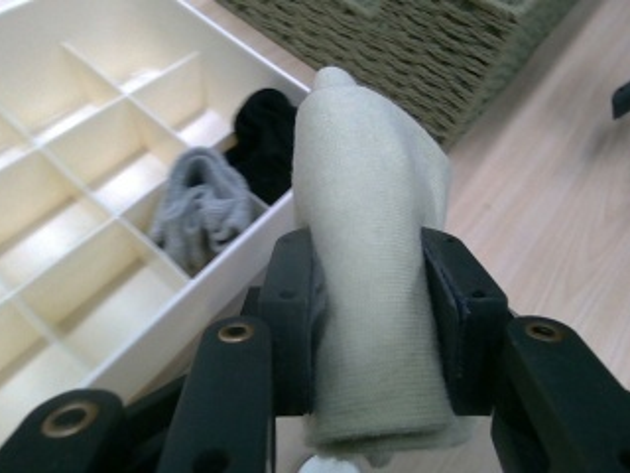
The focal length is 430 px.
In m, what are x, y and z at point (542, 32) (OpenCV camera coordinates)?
(0.198, -0.177, 0.363)

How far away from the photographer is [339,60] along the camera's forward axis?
13.07 inches

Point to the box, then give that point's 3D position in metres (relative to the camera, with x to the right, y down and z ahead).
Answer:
(203, 286), at (-0.049, 0.022, 0.191)

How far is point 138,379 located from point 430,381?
171 mm

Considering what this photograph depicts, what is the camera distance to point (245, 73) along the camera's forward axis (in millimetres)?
264

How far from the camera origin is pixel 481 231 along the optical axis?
30.4 centimetres

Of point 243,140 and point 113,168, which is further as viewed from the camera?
point 113,168

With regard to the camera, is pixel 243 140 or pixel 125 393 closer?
pixel 125 393

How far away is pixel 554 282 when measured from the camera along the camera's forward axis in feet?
0.953

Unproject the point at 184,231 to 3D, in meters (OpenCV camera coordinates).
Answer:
(-0.063, -0.002, 0.207)

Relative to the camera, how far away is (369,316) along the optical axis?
86mm

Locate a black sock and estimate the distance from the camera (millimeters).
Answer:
(266, 138), 227 millimeters

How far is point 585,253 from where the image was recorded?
0.306 m

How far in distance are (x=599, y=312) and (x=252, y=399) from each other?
307 mm

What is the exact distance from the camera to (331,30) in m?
0.320

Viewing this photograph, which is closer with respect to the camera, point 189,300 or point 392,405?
point 392,405

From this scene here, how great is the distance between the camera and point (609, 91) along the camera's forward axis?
1.307 feet

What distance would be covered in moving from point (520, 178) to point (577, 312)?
110 mm

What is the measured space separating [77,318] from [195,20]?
0.616 ft

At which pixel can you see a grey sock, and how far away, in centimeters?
(197, 202), 21.3 centimeters
